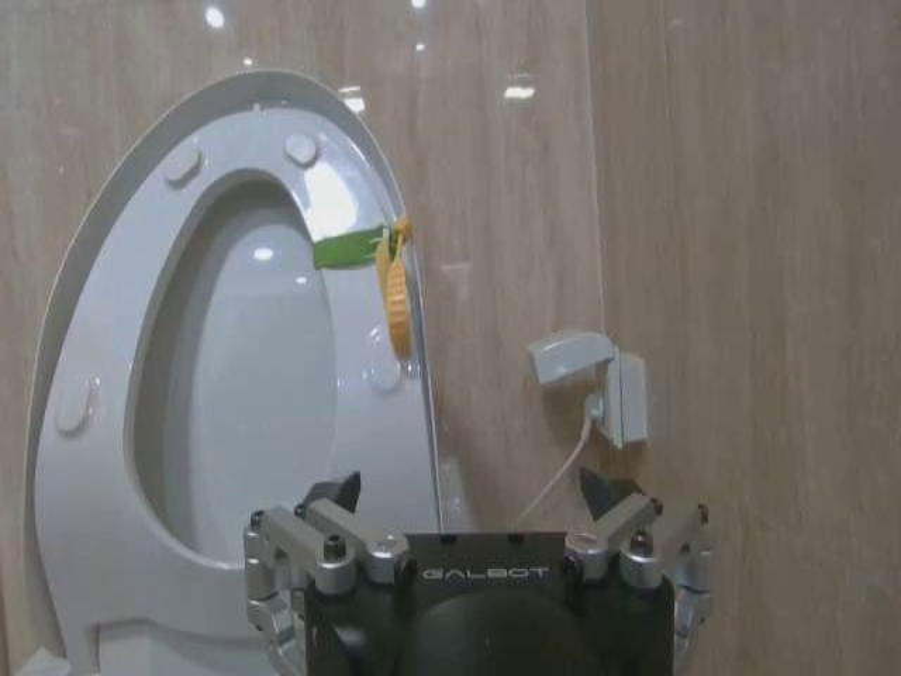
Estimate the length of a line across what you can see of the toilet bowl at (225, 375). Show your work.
True size: about 37.6 cm
Endpoints: (34, 393), (424, 357)
Apparent size = sqrt((424 - 34)^2 + (393 - 357)^2) = 392 px
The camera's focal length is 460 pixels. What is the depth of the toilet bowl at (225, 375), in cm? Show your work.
Depth = focal length * true size / apparent size = 460 * 37.6 / 392 = 44.1 cm
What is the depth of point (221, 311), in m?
0.49
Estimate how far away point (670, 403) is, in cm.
56.1
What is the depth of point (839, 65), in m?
0.30
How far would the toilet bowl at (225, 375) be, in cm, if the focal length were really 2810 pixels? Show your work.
Depth = focal length * true size / apparent size = 2810 * 37.6 / 392 = 269.5 cm
